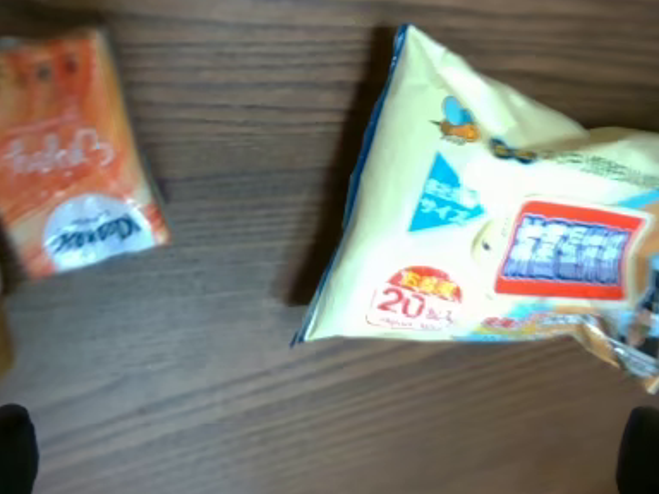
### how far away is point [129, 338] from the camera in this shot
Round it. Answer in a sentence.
It's 0.24 meters away.

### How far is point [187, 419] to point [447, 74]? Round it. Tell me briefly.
Roughly 0.19 meters in a straight line.

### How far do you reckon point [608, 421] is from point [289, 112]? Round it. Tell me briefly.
0.30 meters or so.

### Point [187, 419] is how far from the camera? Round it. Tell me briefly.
Depth: 0.27 meters.

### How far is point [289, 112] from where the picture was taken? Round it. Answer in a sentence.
That's 0.22 meters.

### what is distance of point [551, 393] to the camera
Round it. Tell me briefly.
0.34 meters, roughly.

